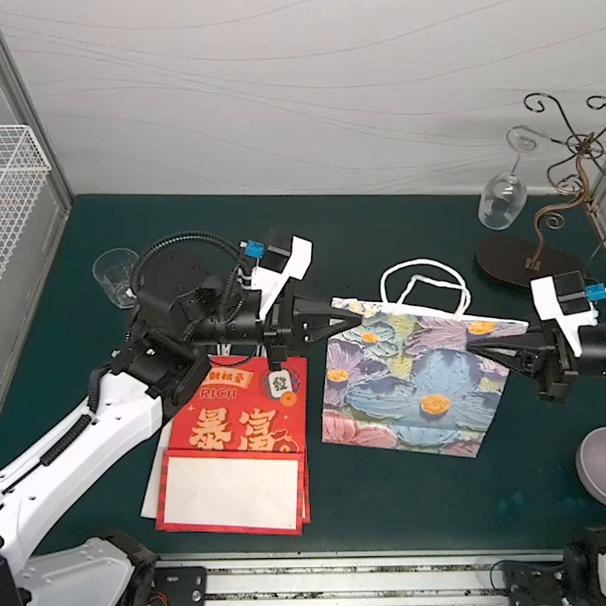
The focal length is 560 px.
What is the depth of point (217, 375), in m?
0.93
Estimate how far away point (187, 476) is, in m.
0.81
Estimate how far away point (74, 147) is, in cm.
116.6
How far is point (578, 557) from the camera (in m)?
0.67
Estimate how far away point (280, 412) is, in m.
0.88
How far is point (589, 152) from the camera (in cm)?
86.6
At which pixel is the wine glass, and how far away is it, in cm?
(502, 199), 96.6 cm
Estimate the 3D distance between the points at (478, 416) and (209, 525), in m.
0.41
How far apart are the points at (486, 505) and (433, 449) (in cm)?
16.8
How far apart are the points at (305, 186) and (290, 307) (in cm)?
69.0
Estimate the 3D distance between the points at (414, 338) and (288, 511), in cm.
35.8
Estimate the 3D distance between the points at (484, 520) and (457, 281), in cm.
47.5
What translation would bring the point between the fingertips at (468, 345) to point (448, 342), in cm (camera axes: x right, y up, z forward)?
-2.2, 0.4, -0.2
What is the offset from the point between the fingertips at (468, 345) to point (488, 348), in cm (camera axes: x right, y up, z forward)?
1.9, -0.1, -1.2
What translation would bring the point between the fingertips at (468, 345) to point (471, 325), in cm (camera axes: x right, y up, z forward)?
-0.5, 2.6, -3.0
